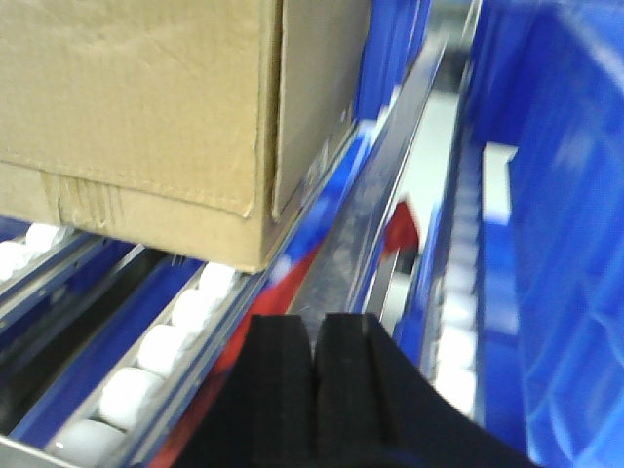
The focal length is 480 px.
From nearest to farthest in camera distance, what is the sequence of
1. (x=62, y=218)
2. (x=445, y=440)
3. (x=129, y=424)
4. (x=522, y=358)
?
1. (x=445, y=440)
2. (x=129, y=424)
3. (x=522, y=358)
4. (x=62, y=218)

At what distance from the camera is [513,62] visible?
0.53 m

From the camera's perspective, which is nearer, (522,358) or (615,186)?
(615,186)

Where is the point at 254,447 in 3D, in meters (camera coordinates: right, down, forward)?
(-0.008, 0.033, 0.071)

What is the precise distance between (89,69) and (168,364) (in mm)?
180

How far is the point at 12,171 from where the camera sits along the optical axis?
1.139ft

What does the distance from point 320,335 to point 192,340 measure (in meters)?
0.22

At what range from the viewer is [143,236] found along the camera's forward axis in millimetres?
349

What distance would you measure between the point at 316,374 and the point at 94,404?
21.8cm

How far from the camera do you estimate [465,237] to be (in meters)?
0.43

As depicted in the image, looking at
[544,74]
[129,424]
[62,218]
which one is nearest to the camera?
[129,424]

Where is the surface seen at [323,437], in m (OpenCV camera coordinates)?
(0.002, 0.034, 0.074)

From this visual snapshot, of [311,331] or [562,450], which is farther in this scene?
[311,331]

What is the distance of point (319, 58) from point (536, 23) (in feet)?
0.94

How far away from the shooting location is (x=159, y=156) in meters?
0.30

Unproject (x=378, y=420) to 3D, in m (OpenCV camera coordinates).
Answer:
(0.011, 0.032, 0.077)

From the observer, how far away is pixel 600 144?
26.1 centimetres

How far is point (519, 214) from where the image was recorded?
0.44m

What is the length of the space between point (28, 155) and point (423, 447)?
345 millimetres

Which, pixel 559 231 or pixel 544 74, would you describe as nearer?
pixel 559 231

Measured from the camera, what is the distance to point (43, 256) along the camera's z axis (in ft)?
1.20

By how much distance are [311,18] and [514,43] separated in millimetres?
316

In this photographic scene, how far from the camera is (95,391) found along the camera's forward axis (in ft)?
0.88
